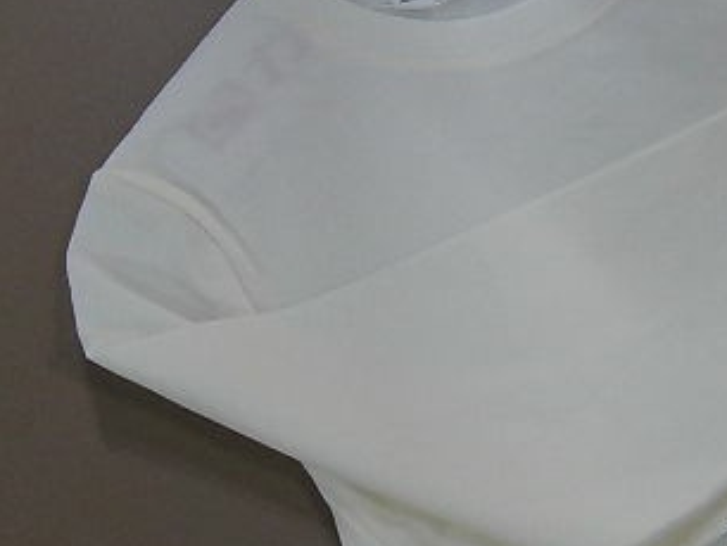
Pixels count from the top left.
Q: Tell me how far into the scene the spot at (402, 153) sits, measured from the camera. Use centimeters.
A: About 46.8 cm.
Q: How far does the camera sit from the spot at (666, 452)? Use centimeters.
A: About 40.7 cm.
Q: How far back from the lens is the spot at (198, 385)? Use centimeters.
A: About 42.8 cm.
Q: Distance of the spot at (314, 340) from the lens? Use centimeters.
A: About 43.5 cm.
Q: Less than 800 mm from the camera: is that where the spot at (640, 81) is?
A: Yep.
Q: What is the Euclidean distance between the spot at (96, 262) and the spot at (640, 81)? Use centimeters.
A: About 24.0 cm.
